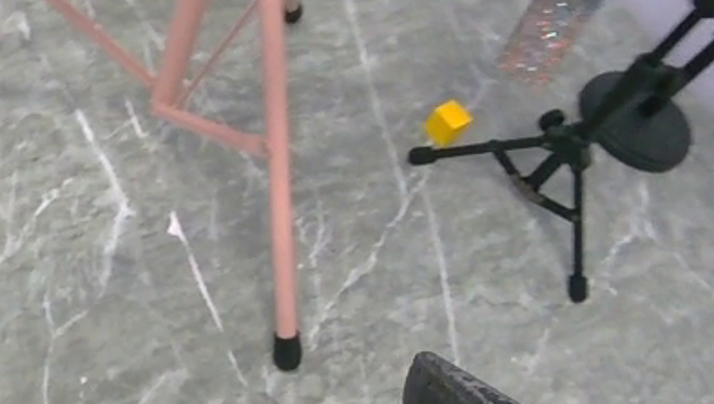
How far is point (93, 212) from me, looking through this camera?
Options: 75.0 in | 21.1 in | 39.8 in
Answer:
21.1 in
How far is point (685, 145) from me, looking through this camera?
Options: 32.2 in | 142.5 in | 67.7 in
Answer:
32.2 in
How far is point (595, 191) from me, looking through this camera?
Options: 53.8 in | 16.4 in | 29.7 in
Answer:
29.7 in
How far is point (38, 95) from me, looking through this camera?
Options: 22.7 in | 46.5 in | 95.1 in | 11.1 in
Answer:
22.7 in
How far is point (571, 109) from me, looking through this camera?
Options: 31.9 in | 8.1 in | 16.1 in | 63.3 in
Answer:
31.9 in
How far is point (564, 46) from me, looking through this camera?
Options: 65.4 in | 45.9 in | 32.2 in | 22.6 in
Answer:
22.6 in
